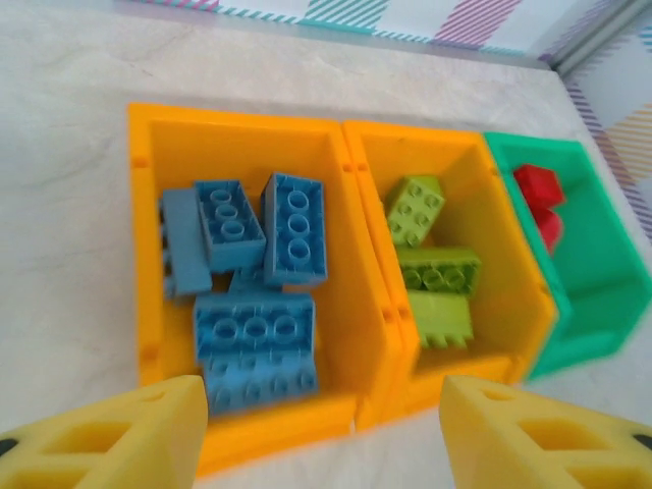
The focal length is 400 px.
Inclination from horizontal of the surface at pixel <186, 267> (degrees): 8 degrees
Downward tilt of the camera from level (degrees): 57 degrees
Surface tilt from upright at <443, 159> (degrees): 4 degrees
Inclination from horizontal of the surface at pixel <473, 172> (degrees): 87 degrees
